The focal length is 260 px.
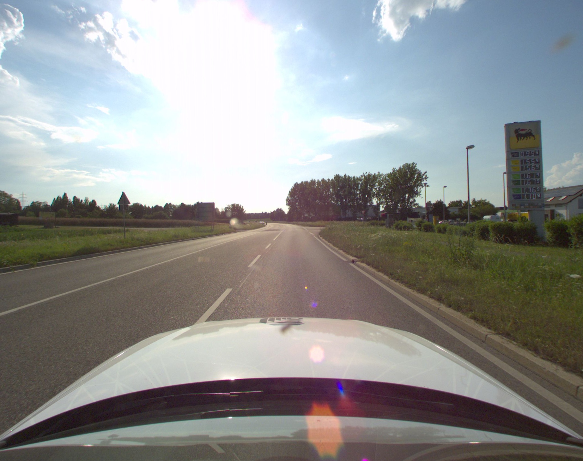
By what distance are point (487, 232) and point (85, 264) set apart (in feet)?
69.5

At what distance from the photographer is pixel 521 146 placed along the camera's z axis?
1541cm

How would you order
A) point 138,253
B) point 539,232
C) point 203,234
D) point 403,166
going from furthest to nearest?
point 403,166
point 203,234
point 539,232
point 138,253

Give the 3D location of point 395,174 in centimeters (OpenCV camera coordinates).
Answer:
(3111, -1653, 8067)

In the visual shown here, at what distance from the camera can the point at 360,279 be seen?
276 inches

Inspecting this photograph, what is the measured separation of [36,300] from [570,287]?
9.34 m

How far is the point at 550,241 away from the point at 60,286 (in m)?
19.4

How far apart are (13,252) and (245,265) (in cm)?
828

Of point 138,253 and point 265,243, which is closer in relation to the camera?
point 138,253

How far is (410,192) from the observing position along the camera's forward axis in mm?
76598

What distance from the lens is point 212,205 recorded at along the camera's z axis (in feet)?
120

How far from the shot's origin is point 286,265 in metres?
9.15

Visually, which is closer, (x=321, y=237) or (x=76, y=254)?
(x=76, y=254)

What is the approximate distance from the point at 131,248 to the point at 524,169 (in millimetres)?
22476

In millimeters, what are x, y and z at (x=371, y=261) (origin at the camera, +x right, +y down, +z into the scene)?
(2513, 964, 8629)

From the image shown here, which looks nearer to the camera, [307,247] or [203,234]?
[307,247]

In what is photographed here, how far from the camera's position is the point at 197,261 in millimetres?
10107

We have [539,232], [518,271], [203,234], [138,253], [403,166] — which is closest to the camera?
[518,271]

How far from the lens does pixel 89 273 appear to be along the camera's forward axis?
7.78 meters

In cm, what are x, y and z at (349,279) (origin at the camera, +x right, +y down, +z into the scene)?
(146, 124, 700)

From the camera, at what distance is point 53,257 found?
31.7 ft

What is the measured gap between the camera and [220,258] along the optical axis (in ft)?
36.0

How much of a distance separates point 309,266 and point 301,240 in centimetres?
1127
